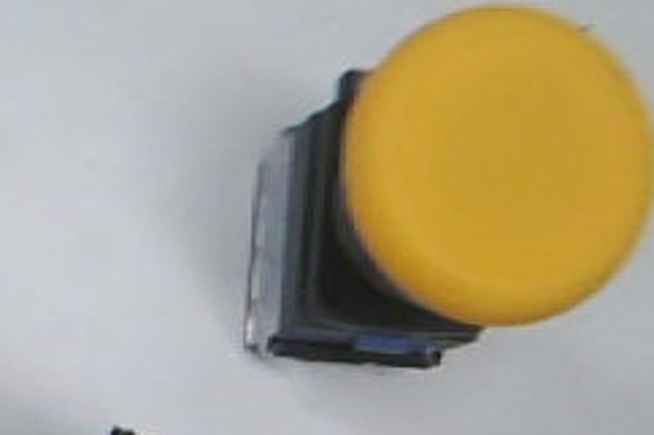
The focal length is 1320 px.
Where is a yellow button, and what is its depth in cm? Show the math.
Position in the image: (498, 158)
Endpoints: (387, 276), (609, 55)
Size in pixels = √((609 - 387)² + (276 - 55)²) = 313 px
Actual size ≈ 3.7 cm
Depth = focal length × actual size / size in pixels = 1320 × 3.7 / 313 = 15.6 cm
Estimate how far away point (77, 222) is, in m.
0.219
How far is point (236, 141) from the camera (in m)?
0.226
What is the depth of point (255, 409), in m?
0.222
